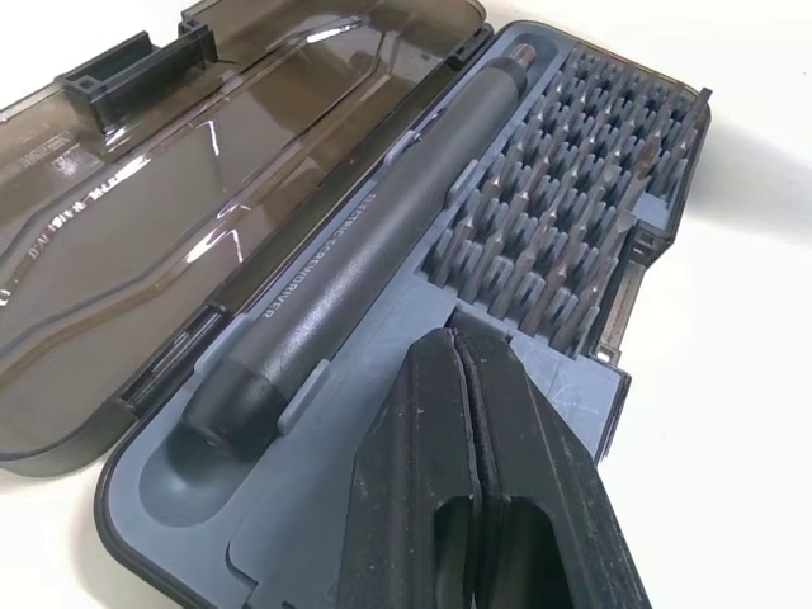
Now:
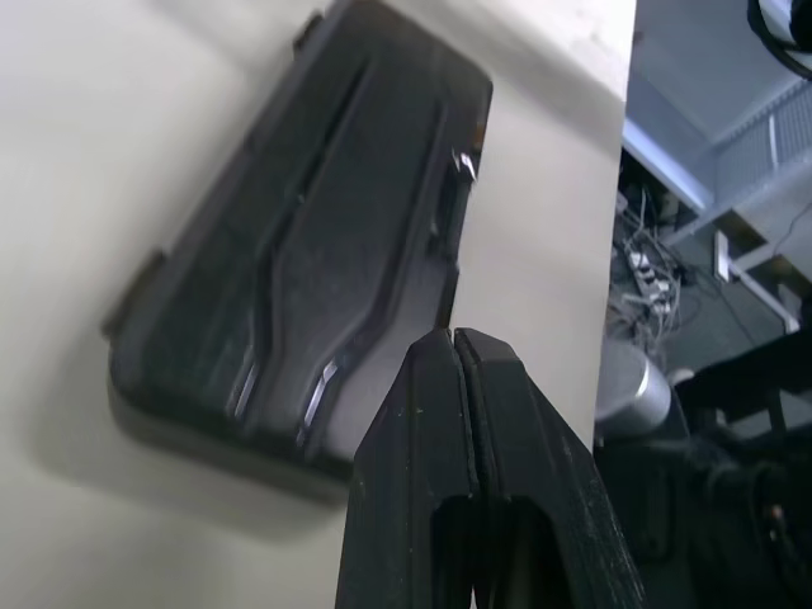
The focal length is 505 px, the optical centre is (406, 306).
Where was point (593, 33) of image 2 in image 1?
out of view
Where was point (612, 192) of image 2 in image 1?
out of view
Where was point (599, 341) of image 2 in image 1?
out of view
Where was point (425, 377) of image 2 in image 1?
on the gripper
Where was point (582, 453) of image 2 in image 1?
on the gripper
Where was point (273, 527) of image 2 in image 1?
out of view
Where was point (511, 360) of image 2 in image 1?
on the gripper
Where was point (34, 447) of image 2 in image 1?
out of view
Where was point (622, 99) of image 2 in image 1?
out of view
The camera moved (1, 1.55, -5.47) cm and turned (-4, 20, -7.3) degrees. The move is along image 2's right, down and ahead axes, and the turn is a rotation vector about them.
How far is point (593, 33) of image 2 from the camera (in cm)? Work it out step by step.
In image 1: out of view, so can't triangulate
Depth by eye: about 42.6 cm
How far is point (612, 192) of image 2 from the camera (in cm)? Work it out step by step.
In image 1: out of view, so can't triangulate
Depth by eye: about 32.1 cm
